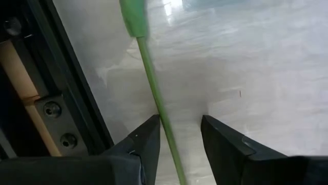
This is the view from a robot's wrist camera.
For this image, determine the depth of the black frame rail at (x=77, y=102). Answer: Close to 8.9 cm.
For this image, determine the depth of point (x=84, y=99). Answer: Close to 9.4 cm.
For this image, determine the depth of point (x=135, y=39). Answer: Close to 9.3 cm.
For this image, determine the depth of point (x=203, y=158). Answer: Close to 11.1 cm.
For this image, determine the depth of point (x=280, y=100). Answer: Close to 9.5 cm.
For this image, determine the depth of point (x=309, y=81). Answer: Close to 9.1 cm.
